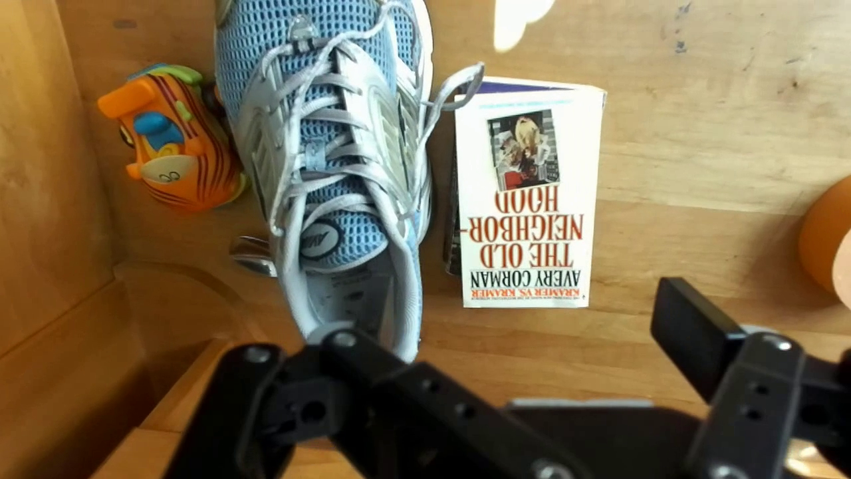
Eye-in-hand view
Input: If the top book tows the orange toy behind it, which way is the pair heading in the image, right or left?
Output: Right
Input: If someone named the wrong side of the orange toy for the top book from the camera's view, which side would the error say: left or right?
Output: Left
